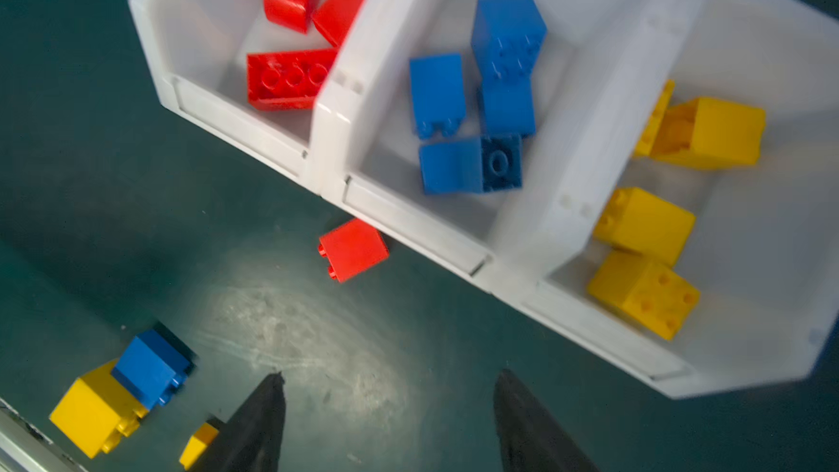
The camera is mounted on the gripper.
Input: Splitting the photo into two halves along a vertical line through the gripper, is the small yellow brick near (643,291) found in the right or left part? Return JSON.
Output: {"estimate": "right"}
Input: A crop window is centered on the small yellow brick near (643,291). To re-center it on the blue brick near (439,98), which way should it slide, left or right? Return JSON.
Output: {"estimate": "left"}
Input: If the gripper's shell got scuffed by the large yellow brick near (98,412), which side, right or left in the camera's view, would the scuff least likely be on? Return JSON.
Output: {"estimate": "right"}
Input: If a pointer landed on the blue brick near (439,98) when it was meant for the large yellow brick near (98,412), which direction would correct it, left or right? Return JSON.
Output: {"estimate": "left"}
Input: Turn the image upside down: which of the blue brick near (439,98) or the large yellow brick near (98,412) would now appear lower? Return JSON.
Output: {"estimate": "the blue brick"}
